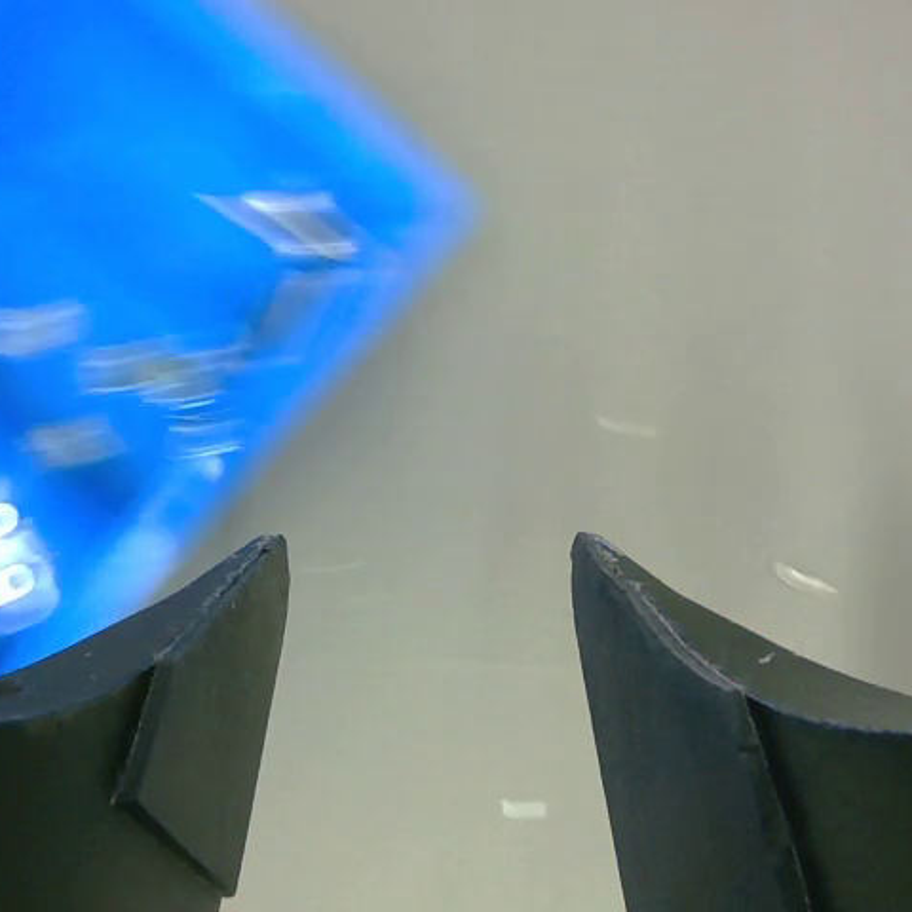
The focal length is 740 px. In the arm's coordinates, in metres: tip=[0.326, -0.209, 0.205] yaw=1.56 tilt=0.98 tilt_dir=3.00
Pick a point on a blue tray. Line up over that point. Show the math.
Blue tray: at (111, 228)
Going straight down, the gripper lands at: (349, 541)
Gap right in the picture ~ -0.105 m
Gap up in the picture ~ 0.134 m
Picture right, in the arm's axes = (cos(yaw), sin(yaw)) = (cos(1.56), sin(1.56)) = (0.011, 1.000)
Picture up, in the arm's axes = (-sin(yaw), cos(yaw)) = (-1.000, 0.011)
Move = gap right * picture right + gap up * picture up = -0.105 * (0.011, 1.000) + 0.134 * (-1.000, 0.011) = (-0.135, -0.104) m
Goal = tip + move = (0.326, -0.209) + (-0.135, -0.104) = (0.191, -0.313) m
Length of the move = sqrt((-0.135)**2 + (-0.104)**2) = 0.170 m
Lined up before moving (within 0.02 m)? 0.170 >= 0.02, so no
